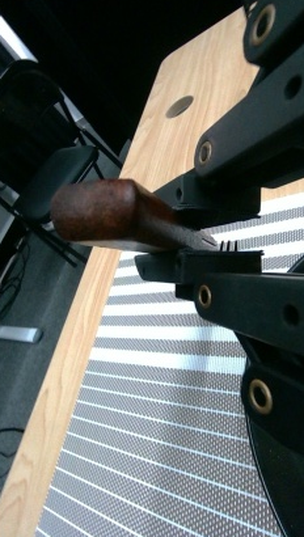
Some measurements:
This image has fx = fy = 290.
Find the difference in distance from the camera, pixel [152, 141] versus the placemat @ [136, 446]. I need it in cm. ~23.0 cm
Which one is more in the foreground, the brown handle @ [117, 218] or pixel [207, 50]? the brown handle @ [117, 218]
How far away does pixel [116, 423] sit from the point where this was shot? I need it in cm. ~22.1 cm
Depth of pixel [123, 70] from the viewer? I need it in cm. ~127.5 cm
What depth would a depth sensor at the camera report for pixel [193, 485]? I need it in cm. ~17.1 cm
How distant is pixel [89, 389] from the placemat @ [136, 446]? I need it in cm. ~7.0 cm
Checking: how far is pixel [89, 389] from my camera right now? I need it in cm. ~25.3 cm
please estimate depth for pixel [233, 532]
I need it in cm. ~15.0 cm
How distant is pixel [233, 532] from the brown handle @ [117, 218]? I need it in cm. ~18.3 cm
